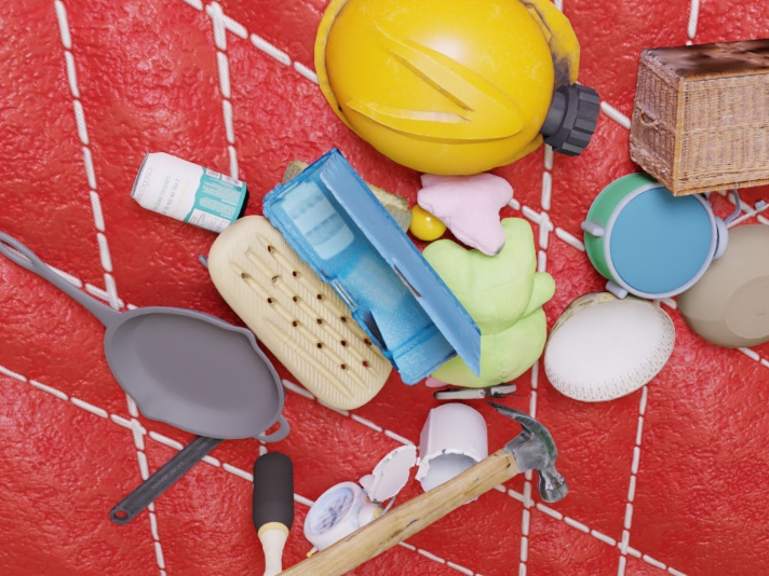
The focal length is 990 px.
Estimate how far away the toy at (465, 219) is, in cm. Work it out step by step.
Opposite edges: (417, 198), (512, 198)
True size ≈ 9.2 cm
Apparent size = 512 − 417 = 95 px
Distance from the camera = focal length × true size / apparent size = 990 × 9.2 / 95 = 95.9 cm
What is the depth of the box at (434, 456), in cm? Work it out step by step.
Opposite edges: (364, 491), (483, 418)
True size ≈ 15.2 cm
Apparent size = √((483 − 364)² + (491 − 418)²) = 140 px
Distance from the camera = focal length × true size / apparent size = 990 × 15.2 / 140 = 107.5 cm
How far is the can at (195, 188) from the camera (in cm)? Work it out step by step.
Opposite edges: (136, 175), (241, 213)
True size ≈ 10.5 cm
Apparent size = √((241 − 136)² + (213 − 175)²) = 112 px
Distance from the camera = focal length × true size / apparent size = 990 × 10.5 / 112 = 92.8 cm
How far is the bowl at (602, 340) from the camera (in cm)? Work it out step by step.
Opposite edges: (545, 347), (674, 347)
True size ≈ 13.9 cm
Apparent size = 674 − 545 = 129 px
Distance from the camera = focal length × true size / apparent size = 990 × 13.9 / 129 = 106.7 cm
